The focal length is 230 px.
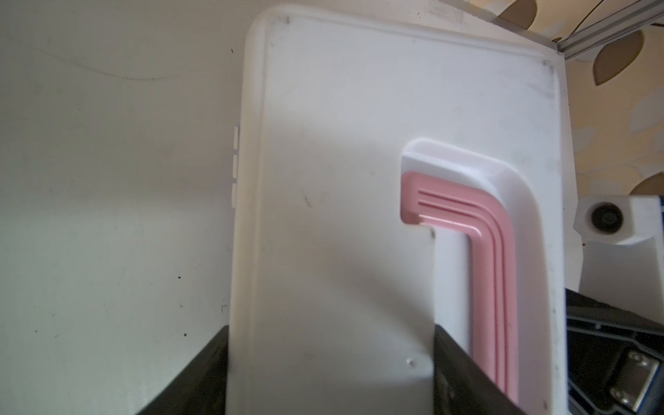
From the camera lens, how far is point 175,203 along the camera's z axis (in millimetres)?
171

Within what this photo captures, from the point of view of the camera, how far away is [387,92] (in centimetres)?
8.7

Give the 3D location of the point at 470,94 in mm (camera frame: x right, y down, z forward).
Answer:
(57, -43, 94)

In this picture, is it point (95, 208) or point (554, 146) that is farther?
point (95, 208)

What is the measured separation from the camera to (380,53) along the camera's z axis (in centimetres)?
8.7

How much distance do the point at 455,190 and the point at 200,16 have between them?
0.226 meters

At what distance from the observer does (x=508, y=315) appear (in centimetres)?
10.0

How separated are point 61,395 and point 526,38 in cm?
71.9

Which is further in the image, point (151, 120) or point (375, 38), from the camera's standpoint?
point (151, 120)

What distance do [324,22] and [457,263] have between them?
10.6 cm

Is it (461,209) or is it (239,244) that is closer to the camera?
(239,244)

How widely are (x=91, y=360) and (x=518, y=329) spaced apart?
0.245 m

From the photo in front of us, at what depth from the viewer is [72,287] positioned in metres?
0.146

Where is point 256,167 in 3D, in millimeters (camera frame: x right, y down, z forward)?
(-24, -12, 76)

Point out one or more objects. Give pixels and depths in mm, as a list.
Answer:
- pink handle (499, 251): 101 mm
- white lid (341, 144): 82 mm

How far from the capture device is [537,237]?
0.329 feet

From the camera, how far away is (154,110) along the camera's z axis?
0.168 meters

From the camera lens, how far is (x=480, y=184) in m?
0.102
